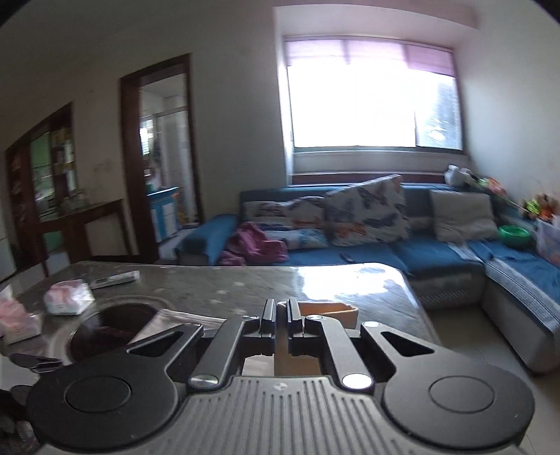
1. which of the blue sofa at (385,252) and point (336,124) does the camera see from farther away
My answer is point (336,124).
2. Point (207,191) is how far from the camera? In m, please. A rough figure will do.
It's roughly 2.2 m from the lens.
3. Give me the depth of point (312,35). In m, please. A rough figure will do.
Point (312,35) sits about 2.2 m away.
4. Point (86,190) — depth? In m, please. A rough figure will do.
Somewhere near 2.4 m.
